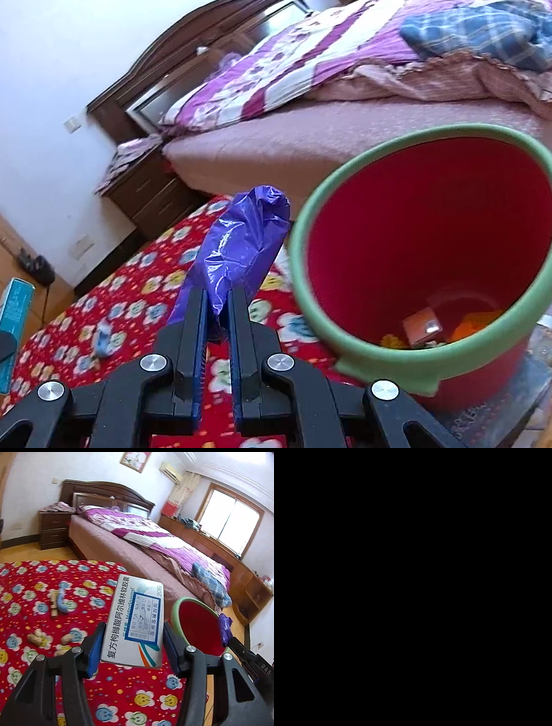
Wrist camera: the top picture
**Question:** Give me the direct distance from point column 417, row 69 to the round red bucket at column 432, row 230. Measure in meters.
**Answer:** 0.386 m

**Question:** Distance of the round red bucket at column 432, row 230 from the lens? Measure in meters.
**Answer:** 0.370 m

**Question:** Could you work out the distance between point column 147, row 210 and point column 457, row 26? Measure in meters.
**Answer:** 1.789 m

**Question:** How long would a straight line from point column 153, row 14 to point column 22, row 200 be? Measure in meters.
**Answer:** 1.614 m

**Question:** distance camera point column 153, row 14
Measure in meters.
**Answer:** 1.945 m

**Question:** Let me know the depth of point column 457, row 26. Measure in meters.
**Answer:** 0.484 m

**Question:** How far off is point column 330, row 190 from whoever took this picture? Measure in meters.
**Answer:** 0.334 m

